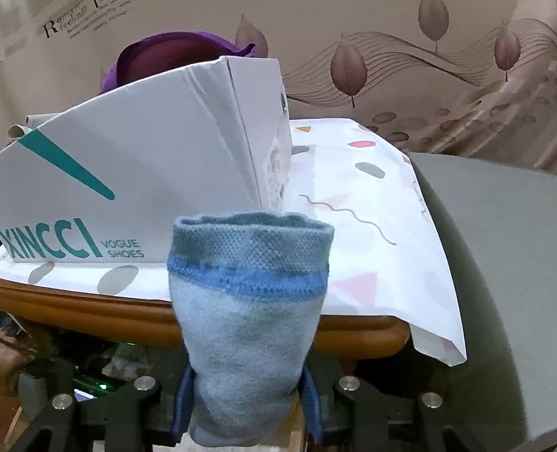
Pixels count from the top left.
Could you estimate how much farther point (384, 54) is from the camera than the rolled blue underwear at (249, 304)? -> about 28.3 cm
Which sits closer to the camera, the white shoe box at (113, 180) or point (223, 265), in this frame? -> point (223, 265)
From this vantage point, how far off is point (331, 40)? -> about 35.2 cm
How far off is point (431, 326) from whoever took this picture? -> about 12.4 cm
